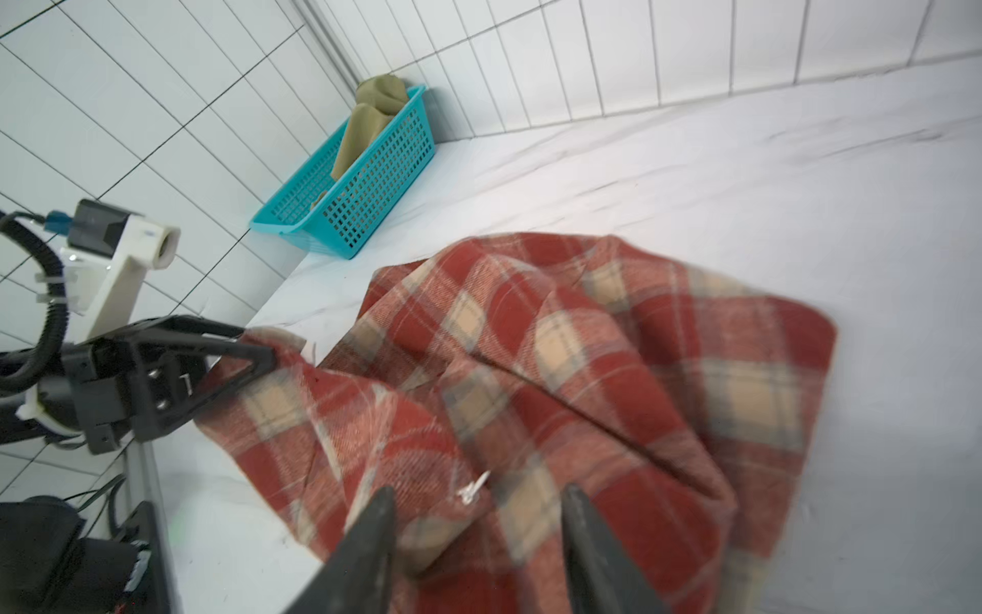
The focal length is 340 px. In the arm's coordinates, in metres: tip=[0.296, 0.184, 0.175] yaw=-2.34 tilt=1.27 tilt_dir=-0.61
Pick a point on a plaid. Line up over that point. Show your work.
Plaid: pixel (550, 361)
Spot straight below the gripper: (599, 588)
Gap right in the picture ≈ 0.007 m (measured in the arm's xy plane; from this camera angle, the point appears left of the landing spot)
Gap up in the picture ≈ 0.101 m
Picture right, in the arm's axes = (cos(yaw), sin(yaw)) = (cos(-2.34), sin(-2.34)) = (-0.696, -0.718)
Picture up, in the arm's axes = (-sin(yaw), cos(yaw)) = (0.718, -0.696)
Move = gap right * picture right + gap up * picture up = 0.007 * (-0.696, -0.718) + 0.101 * (0.718, -0.696) = (0.068, -0.075) m
Goal = tip + move = (0.296, 0.184) + (0.068, -0.075) = (0.364, 0.109) m
Distance to move = sqrt(0.068^2 + (-0.075)^2) = 0.101 m
Lined up to begin with (within 0.02 m)? 0.101 >= 0.02, so no
